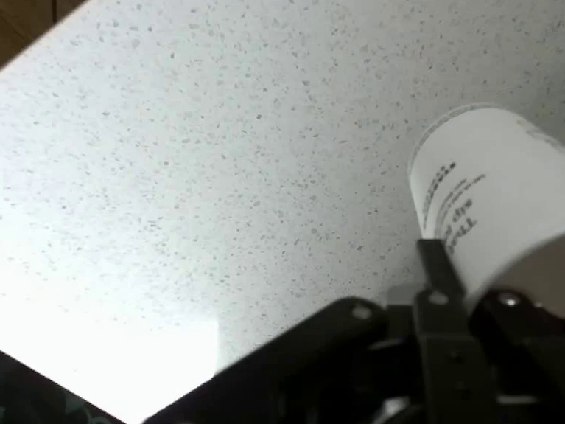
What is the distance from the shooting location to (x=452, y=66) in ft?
1.174

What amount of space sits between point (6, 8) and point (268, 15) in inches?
40.93

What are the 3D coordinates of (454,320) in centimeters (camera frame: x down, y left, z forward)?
(2.4, -3.7, 11.4)

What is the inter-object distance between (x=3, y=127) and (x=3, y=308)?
0.164 metres

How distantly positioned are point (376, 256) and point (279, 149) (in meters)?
0.133

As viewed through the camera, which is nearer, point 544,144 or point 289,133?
point 544,144

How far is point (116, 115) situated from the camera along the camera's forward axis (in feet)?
1.221

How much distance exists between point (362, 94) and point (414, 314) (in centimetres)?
27.1

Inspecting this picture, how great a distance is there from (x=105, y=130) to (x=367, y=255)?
0.224m

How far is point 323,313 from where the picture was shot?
120 millimetres

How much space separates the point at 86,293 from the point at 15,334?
76 millimetres

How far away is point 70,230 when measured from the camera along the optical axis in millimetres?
423

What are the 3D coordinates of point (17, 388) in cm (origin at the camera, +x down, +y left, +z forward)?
(33.0, 49.1, 106.7)

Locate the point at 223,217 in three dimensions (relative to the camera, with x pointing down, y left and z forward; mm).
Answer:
(4, 44, 423)

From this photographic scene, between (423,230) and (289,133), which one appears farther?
(289,133)

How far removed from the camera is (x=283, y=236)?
1.437 ft

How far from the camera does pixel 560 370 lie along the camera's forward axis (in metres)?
0.088

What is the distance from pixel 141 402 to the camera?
0.542 m

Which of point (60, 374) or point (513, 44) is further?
point (60, 374)

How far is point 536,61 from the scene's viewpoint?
357mm

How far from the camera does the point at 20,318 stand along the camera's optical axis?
18.45 inches

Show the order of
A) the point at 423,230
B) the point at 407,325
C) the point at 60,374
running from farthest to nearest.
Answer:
the point at 60,374 → the point at 423,230 → the point at 407,325

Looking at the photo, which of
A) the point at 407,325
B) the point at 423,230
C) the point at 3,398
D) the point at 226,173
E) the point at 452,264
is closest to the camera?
the point at 407,325
